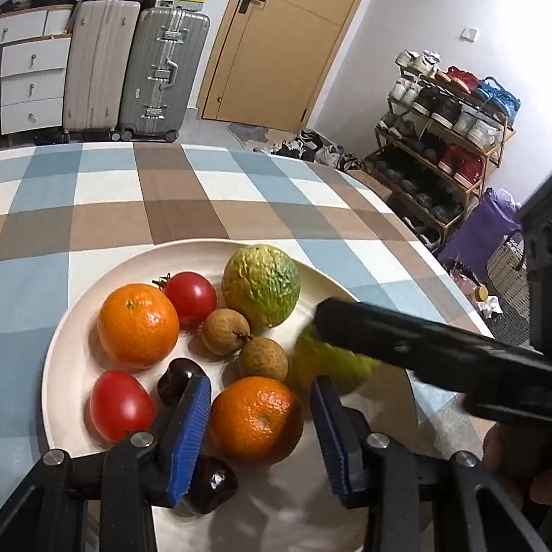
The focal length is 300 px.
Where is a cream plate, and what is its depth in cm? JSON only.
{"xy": [283, 532], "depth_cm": 11.2}
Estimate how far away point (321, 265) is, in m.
0.265
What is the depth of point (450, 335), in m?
0.095
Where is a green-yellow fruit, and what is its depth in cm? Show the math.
Pixel: (261, 286)
Edge pixels: (230, 258), (293, 309)
Size in pixels = sqrt((293 - 230)**2 + (309 - 258)**2) = 81 px
Actual size ~ 4.6 cm
Distance from the camera = focal length * actual size / size in pixels = 300 * 4.6 / 81 = 17.0 cm
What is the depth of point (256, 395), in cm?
12.0
